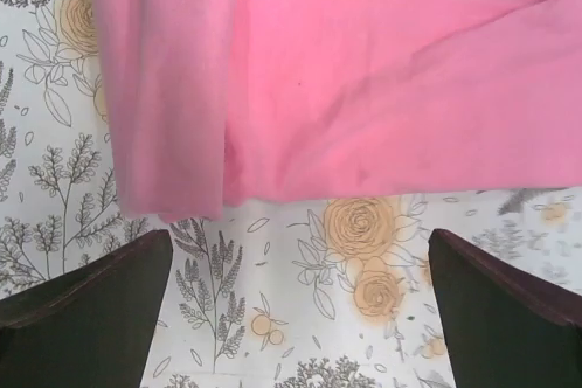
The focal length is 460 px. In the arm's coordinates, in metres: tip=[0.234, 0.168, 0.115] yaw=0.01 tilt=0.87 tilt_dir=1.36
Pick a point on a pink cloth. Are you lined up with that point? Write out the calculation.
Pink cloth: at (304, 47)
Spot straight below the gripper: (256, 211)
Error right in the picture ≈ 0.024 m
Error up in the picture ≈ 0.086 m
Picture right, in the arm's axes = (cos(yaw), sin(yaw)) = (cos(0.01), sin(0.01)) = (1.000, 0.010)
Picture up, in the arm's axes = (-sin(yaw), cos(yaw)) = (-0.010, 1.000)
Move = error right × picture right + error up × picture up = 0.024 × (1.000, 0.010) + 0.086 × (-0.010, 1.000) = (0.023, 0.086) m
Target = tip + move = (0.234, 0.168) + (0.023, 0.086) = (0.257, 0.254) m
Distance to move = √(0.023² + 0.086²) = 0.089 m
Lined up (within 0.02 m)? 0.089 ≥ 0.02, so no
